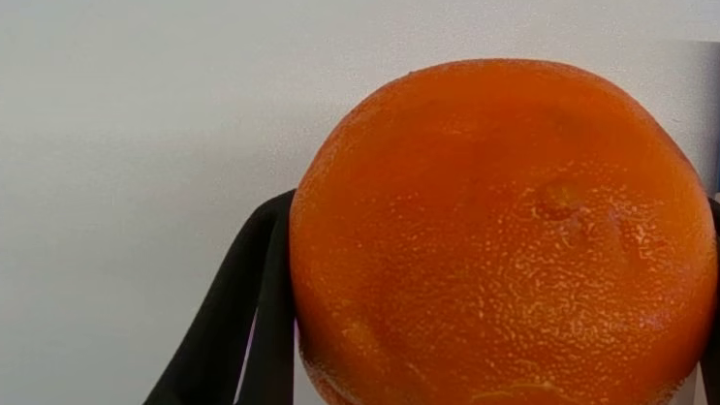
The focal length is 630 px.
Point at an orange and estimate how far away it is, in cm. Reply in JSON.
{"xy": [504, 256], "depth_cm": 8.2}
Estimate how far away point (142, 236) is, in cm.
16.9
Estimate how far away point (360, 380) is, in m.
0.088
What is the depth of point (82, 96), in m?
0.171
